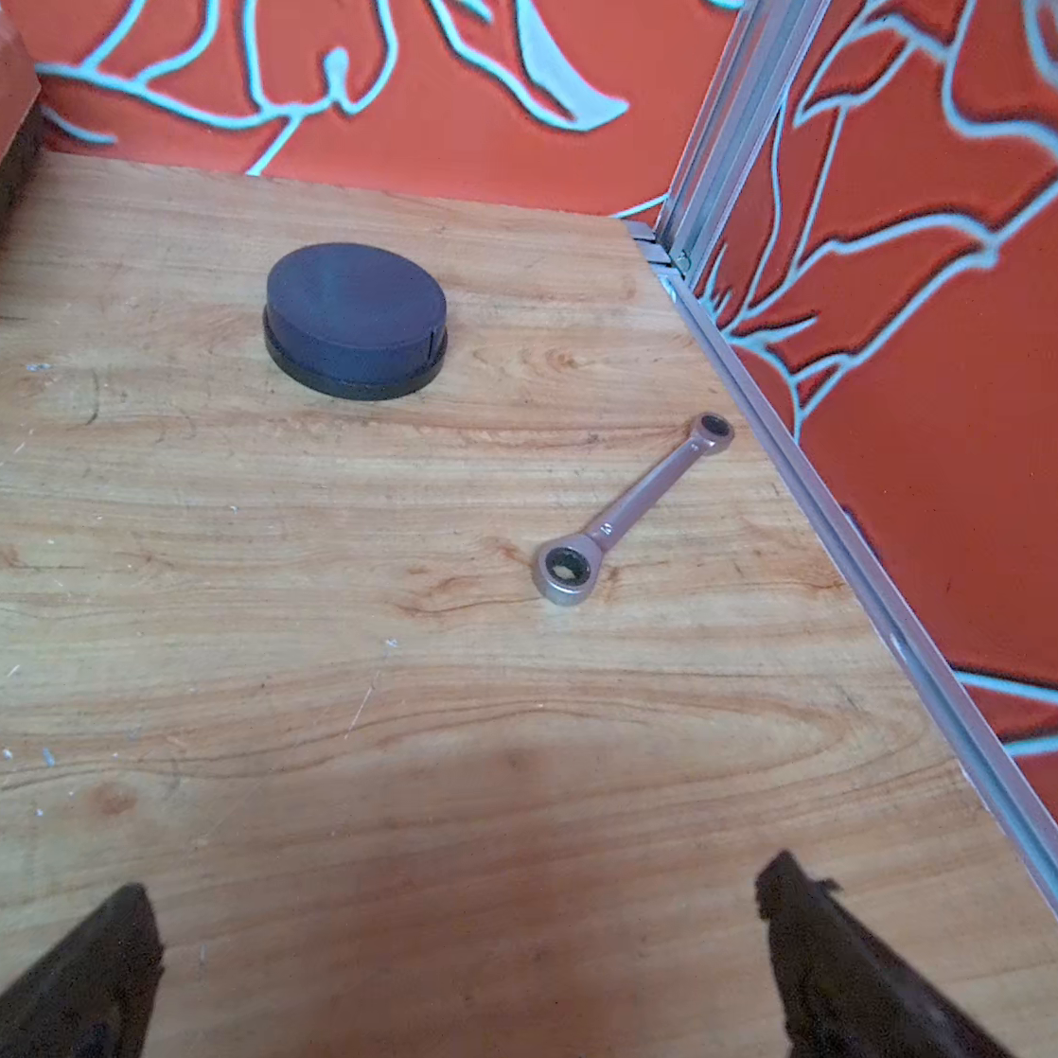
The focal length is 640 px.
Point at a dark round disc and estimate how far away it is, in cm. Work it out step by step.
Position in the image: (352, 316)
Opposite edges: (264, 321), (445, 321)
Apparent span = 445 - 264 = 181 px
Actual span ≈ 7.7 cm
Distance = focal length * actual span / apparent span = 640 * 7.7 / 181 = 27.2 cm
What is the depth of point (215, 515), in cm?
21.9
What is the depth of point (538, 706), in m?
0.20
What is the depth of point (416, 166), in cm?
43.4
